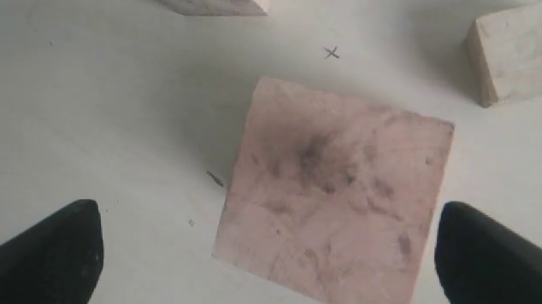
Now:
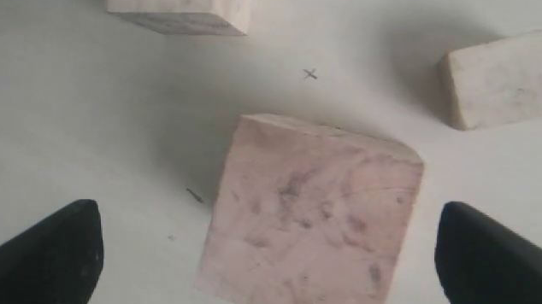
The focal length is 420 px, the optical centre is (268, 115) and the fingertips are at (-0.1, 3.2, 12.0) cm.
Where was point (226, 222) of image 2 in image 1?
[245, 186]
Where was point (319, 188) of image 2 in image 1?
[342, 149]
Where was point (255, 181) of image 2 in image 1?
[274, 143]
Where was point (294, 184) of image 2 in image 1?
[315, 145]
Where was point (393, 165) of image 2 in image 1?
[421, 123]
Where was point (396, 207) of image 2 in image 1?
[425, 169]
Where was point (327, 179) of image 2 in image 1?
[350, 140]
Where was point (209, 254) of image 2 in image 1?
[227, 220]
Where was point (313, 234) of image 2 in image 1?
[336, 199]
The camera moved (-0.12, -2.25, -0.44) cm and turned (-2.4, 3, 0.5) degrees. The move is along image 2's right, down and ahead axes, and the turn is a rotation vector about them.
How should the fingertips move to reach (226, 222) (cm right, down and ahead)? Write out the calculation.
Same point in image 1: (245, 186)
Lens distortion: small
With the camera's turn undone = (245, 186) rotated by (2.4, -3, -0.5) degrees = (224, 169)
Shift in y = 169 − 222 = -53 px
Pixels from centre = 169 − 115 = 54 px
Depth = (focal length × move down − pixels from centre × move ahead) / shift = (420 × (-2.25) − 54 × (-0.44)) / (-53) = (-945 − (-23.76)) / (-53) = -921.24 / (-53) = 17.4 cm
Right of the camera = (x − centre x) × depth / focal length = (226 − 268) × 17.4 / 420 = -1.7 cm
Down from the camera = (y − centre y) × depth / focal length = (222 − 115) × 17.4 / 420 = 4.4 cm
Offset = (right, down, depth) − fingertips = (-1.7, 4.4, 17.4) − (-0.1, 3.2, 12.0) = (-1.6, 1.2, 5.4) cm
Between the fingers? no
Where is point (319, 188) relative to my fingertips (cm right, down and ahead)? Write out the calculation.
Same point in image 1: (342, 149)
Lens distortion: small
With the camera's turn undone = (342, 149) rotated by (2.4, -3, -0.5) degrees = (320, 131)
Shift in y = 131 − 188 = -57 px
Pixels from centre = 131 − 115 = 16 px
Depth = (focal length × move down − pixels from centre × move ahead) / shift = (420 × (-2.25) − 16 × (-0.44)) / (-57) = (-945 − (-7.04)) / (-57) = -937.96 / (-57) = 16.5 cm
Right of the camera = (x − centre x) × depth / focal length = (319 − 268) × 16.5 / 420 = 2.0 cm
Down from the camera = (y − centre y) × depth / focal length = (188 − 115) × 16.5 / 420 = 2.9 cm
Offset = (right, down, depth) − fingertips = (2.0, 2.9, 16.5) − (-0.1, 3.2, 12.0) = (2.1, -0.3, 4.5) cm
Between the fingers? no
